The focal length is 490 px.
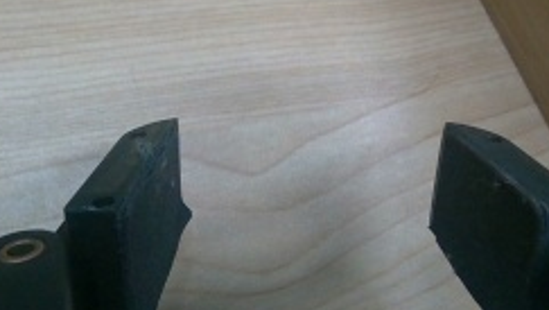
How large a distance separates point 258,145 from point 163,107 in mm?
27

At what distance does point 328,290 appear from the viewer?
0.386 ft

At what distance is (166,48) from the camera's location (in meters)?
0.14

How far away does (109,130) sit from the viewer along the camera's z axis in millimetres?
126

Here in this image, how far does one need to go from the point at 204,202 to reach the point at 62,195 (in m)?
0.03

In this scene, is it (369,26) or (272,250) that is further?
(369,26)

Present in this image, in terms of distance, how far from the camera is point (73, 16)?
0.14 m

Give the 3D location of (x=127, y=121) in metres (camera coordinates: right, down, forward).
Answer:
(-0.039, -0.009, 0.128)

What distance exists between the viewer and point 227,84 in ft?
0.45

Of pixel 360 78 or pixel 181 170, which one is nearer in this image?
pixel 181 170

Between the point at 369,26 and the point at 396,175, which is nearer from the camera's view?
the point at 396,175

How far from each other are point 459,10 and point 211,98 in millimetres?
89

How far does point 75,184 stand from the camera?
0.389 ft

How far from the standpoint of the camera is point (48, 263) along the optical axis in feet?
0.20

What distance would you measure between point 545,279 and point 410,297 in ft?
0.17

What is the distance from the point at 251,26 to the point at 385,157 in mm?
55

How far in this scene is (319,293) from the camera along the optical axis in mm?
117

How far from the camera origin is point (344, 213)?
4.96 inches

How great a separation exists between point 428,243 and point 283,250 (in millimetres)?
37

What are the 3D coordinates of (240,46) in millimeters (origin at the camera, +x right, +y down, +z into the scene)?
(-10, -32, 143)

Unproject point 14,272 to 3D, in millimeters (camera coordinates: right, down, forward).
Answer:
(-33, 15, 61)
